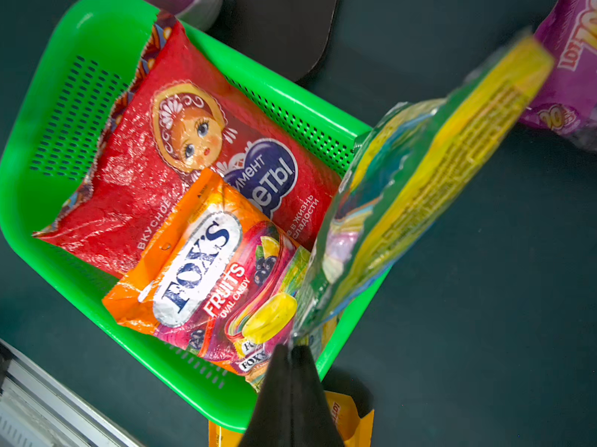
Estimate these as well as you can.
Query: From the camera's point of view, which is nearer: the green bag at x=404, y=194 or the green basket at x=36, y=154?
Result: green bag
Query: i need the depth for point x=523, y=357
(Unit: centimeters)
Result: 27.2
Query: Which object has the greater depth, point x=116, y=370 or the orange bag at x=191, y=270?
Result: point x=116, y=370
